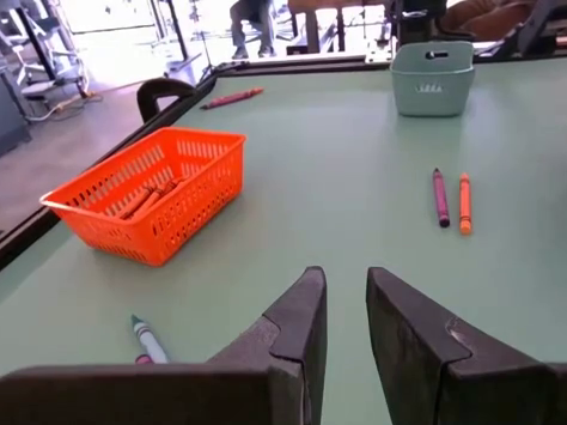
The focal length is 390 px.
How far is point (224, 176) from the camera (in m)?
0.392
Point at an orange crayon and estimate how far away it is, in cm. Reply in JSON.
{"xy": [464, 175], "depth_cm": 39.2}
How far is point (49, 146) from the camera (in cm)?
290.5
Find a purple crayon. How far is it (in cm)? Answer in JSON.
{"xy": [440, 195], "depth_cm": 36.9}
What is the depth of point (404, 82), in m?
0.523
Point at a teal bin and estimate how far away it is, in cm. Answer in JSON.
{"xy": [432, 93], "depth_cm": 52.3}
